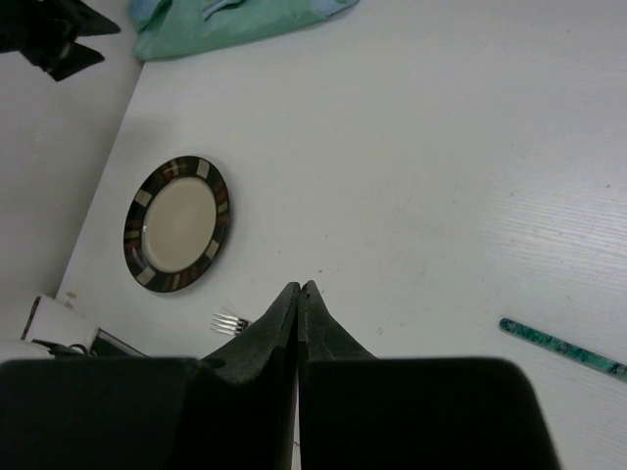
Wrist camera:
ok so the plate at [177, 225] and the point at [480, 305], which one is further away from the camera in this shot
plate at [177, 225]

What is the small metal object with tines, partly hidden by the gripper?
It is a fork.

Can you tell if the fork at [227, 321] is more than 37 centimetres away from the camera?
yes

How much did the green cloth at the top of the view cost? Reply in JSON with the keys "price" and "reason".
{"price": null, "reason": "The photo does not show what the cloth cost."}

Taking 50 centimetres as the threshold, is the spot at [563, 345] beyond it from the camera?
no

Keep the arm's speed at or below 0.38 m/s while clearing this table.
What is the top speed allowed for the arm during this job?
The arm may move at up to 0.38 m/s.

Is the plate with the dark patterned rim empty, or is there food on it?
The plate is empty.

